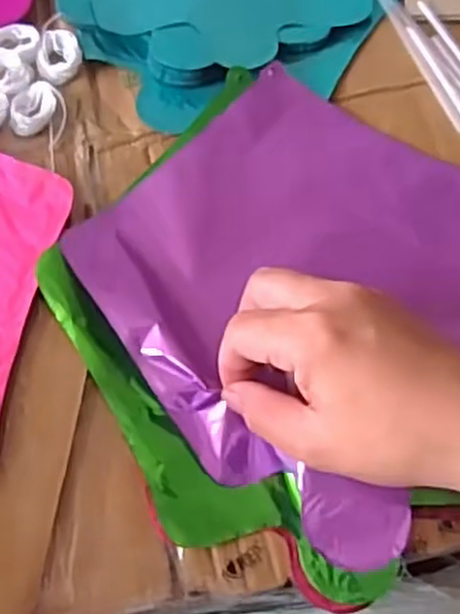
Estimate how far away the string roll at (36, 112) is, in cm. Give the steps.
Endpoints: (36, 81), (36, 135)
Physical size ~ 3.1 cm
Size in pixels = 135 - 81 = 54 px
Focal length ~ 750 px
Distance from the camera = focal length * physical size / size in pixels = 750 * 3.1 / 54 = 43.1 cm
